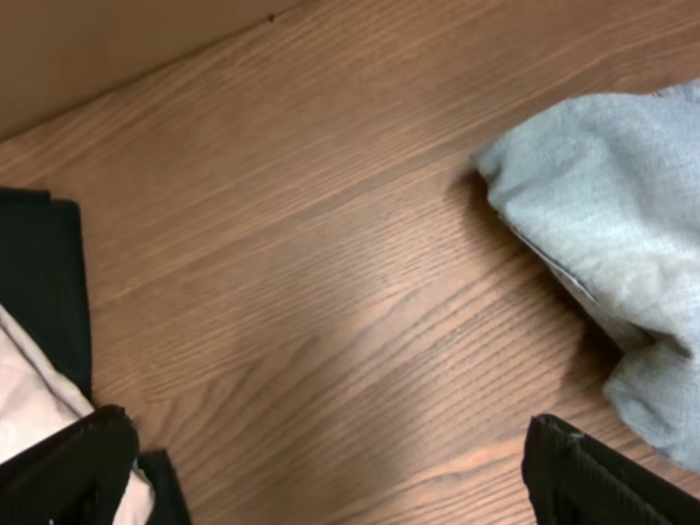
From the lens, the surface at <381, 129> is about 37.6 centimeters away.
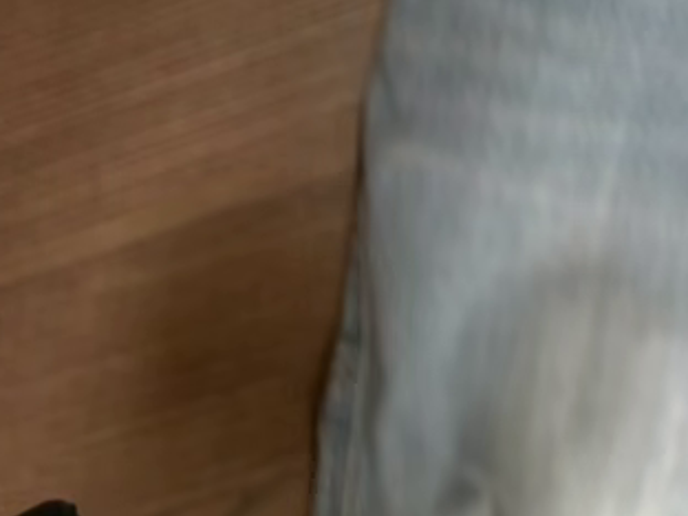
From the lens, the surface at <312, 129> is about 23.6 centimeters away.
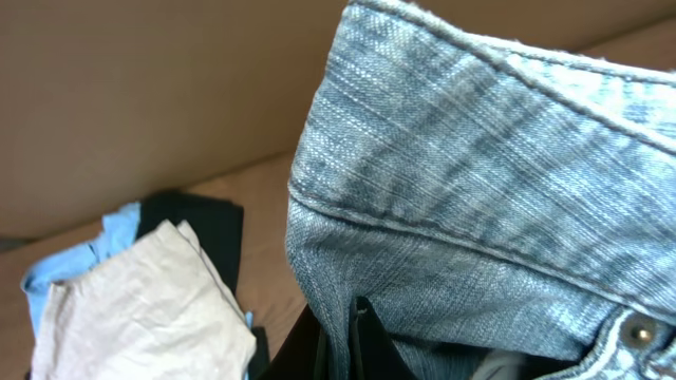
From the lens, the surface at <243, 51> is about 38.7 centimeters away.
